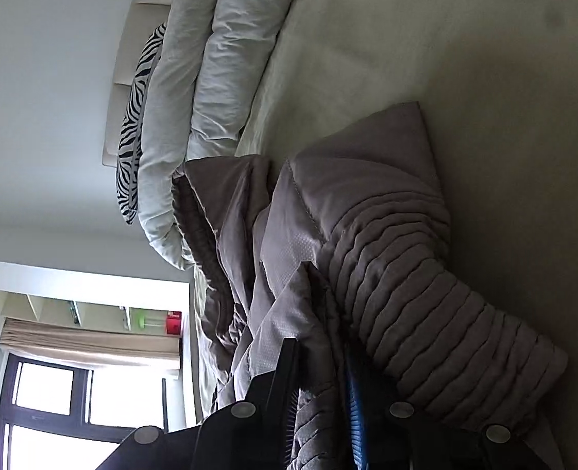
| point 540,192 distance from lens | 0.078 m |
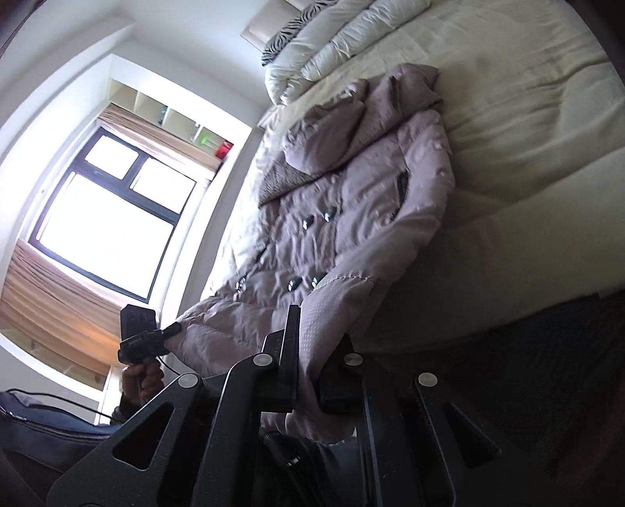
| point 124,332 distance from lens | 0.327 m |
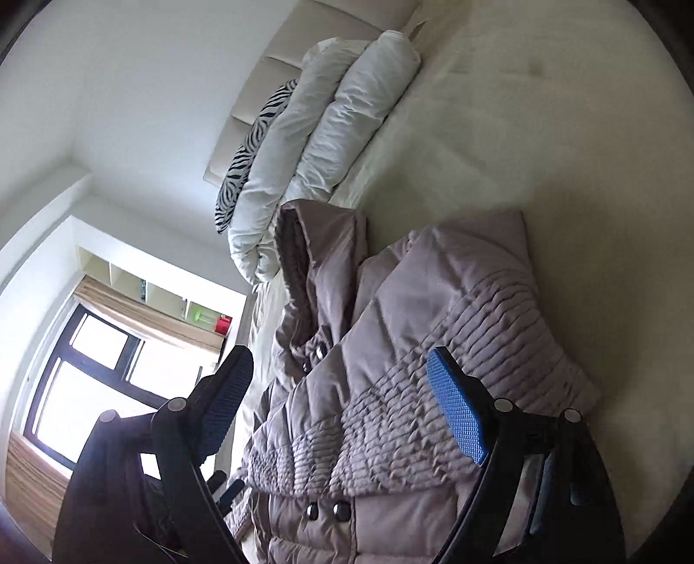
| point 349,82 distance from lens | 0.527 m |
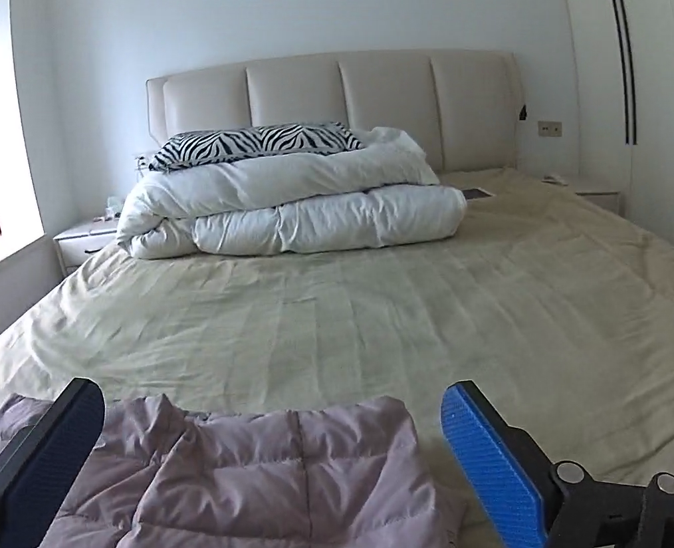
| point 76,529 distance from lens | 0.226 m |
